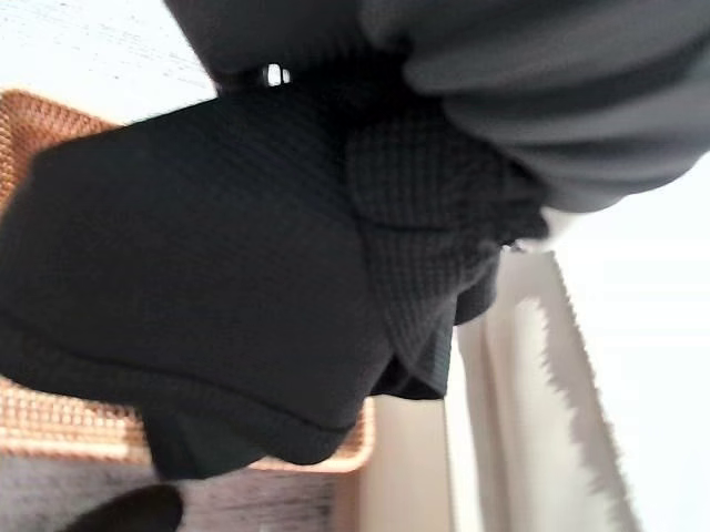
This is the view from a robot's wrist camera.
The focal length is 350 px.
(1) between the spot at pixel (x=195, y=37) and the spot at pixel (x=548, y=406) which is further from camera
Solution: spot at pixel (x=548, y=406)
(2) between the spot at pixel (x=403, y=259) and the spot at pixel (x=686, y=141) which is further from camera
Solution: spot at pixel (x=403, y=259)
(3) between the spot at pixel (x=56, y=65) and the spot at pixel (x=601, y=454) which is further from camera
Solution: spot at pixel (x=56, y=65)
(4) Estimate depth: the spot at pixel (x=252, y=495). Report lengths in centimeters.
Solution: 49.0
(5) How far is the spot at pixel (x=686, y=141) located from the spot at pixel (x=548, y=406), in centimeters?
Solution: 29.2
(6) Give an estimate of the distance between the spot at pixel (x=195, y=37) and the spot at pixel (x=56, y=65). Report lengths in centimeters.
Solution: 85.3
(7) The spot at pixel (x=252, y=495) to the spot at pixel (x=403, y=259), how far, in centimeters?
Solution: 53.3
